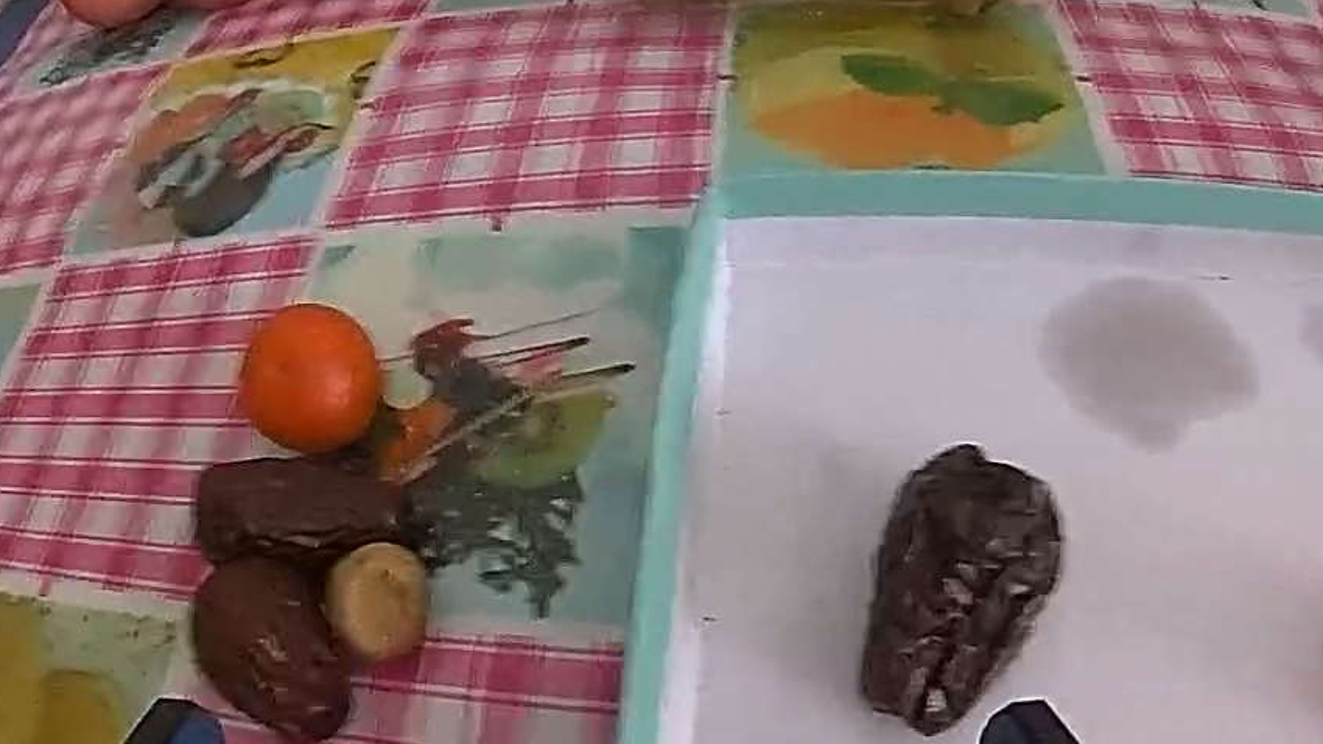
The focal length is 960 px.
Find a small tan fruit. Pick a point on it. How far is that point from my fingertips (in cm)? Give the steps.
Where the fingertips would meet: at (603, 706), depth ~ 12.9 cm
Small tan fruit: at (379, 586), depth ~ 21.0 cm
Forward = object depth - fingertip depth = 21.0 - 12.9 = 8.1 cm
Right of the fingertips ~ -5.0 cm
Down from the fingertips ~ -0.4 cm
Total distance = sqrt(forward**2 + right**2 + down**2) = sqrt(8.1**2 + (-5.0)**2 + (-0.4)**2) = 9.5 cm
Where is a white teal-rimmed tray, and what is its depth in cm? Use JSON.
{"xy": [1286, 410], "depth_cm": 19.6}
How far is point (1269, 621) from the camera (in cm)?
17.4
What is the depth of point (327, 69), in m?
0.349
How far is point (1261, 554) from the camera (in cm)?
18.1
